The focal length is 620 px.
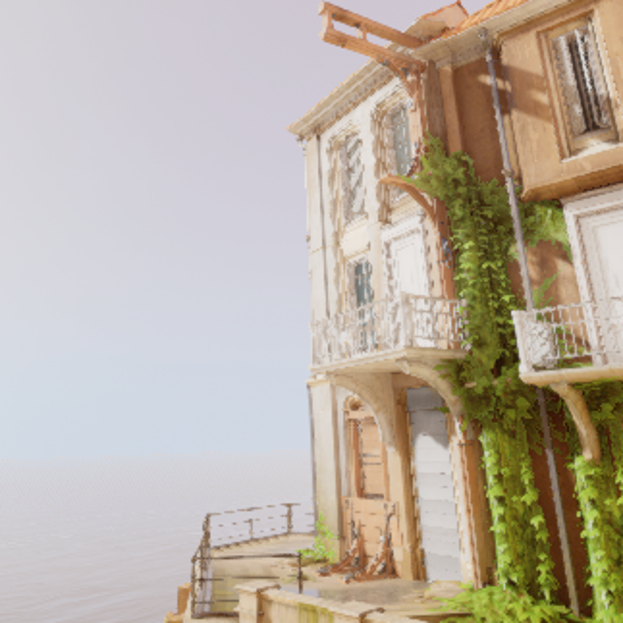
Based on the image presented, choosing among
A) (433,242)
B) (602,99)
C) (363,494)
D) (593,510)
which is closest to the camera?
(593,510)

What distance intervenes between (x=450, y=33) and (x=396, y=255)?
5694mm

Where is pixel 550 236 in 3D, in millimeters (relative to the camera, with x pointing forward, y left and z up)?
(13302, -5071, 1688)

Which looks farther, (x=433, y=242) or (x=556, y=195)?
(x=433, y=242)

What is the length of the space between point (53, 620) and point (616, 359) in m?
49.7

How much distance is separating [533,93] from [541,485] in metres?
8.14

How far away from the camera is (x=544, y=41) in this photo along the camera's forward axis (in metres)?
13.4

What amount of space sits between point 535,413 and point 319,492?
23.5 ft

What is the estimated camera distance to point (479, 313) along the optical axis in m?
13.7

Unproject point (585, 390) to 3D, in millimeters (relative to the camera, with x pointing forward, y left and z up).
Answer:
(11602, -4877, -1315)

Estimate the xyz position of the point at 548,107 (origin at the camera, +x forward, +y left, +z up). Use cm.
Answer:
(1304, -509, 445)

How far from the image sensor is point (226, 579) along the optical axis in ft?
50.8

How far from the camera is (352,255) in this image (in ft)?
58.9

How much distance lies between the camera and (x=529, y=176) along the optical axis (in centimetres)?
1314

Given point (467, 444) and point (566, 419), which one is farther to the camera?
point (467, 444)

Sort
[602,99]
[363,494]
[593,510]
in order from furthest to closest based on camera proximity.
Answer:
1. [363,494]
2. [602,99]
3. [593,510]

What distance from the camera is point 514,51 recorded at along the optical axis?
1366cm

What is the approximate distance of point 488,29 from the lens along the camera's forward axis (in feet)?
47.0

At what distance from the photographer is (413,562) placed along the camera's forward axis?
15.0m

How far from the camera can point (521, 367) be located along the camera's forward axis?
11.4m

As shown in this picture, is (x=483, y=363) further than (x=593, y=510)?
Yes

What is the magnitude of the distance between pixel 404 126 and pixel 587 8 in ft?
17.5

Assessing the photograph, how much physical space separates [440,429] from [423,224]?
4.81 meters
